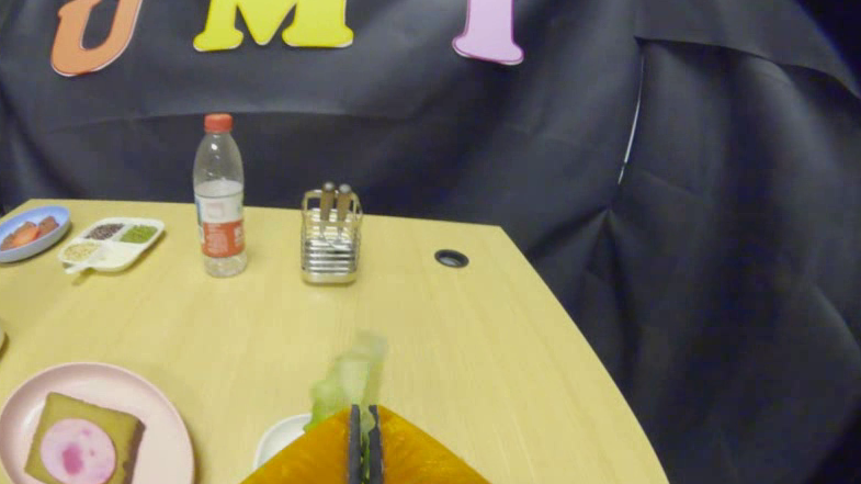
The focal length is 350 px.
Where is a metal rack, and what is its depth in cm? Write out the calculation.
Position in the image: (331, 239)
Edge pixels: (302, 232), (360, 235)
Apparent span = √((360 - 302)² + (235 - 232)²) = 58 px
Physical span ≈ 7.6 cm
Depth = focal length × physical span / apparent span = 350 × 7.6 / 58 = 45.9 cm
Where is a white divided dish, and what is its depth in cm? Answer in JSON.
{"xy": [112, 244], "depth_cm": 44.8}
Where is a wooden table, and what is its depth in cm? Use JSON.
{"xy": [435, 336], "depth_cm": 39.7}
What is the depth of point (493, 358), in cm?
36.7
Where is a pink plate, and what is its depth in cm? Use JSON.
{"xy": [163, 466], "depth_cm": 18.0}
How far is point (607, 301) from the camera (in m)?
0.76
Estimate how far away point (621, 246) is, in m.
0.73
